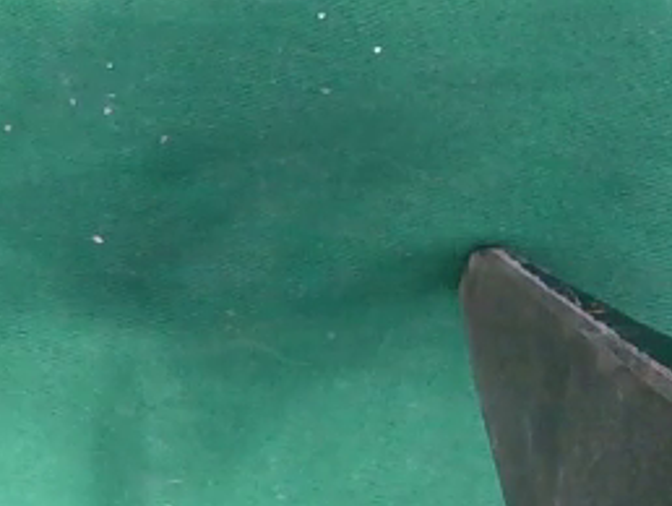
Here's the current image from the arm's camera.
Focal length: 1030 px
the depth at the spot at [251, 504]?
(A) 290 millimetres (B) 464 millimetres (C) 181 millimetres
C

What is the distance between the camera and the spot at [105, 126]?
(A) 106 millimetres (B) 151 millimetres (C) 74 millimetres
B

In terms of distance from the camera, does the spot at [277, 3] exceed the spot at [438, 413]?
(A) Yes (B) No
B

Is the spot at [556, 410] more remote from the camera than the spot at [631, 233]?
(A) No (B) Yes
A

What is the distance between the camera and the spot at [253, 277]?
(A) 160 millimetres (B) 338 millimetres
A

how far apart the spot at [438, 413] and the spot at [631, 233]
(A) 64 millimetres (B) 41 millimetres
B

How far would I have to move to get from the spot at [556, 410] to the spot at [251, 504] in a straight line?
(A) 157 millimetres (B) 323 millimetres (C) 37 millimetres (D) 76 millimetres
D

